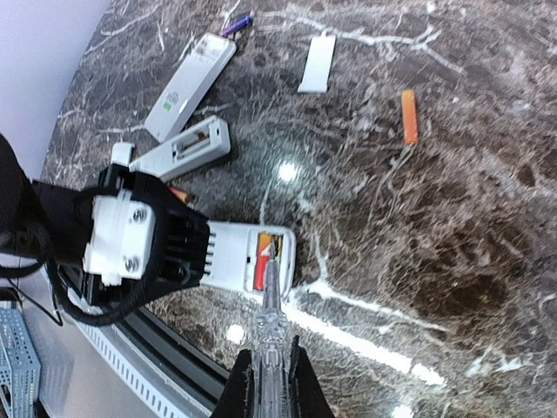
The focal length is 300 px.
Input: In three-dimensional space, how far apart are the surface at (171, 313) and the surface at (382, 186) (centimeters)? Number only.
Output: 24.1
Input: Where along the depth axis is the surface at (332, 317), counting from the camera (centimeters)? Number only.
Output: 21.5
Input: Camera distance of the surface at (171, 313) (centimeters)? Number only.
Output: 29.2
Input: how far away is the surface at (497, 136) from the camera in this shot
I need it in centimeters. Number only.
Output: 17.0
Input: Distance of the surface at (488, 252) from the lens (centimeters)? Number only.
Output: 16.7
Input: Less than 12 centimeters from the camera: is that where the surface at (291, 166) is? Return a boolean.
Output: False
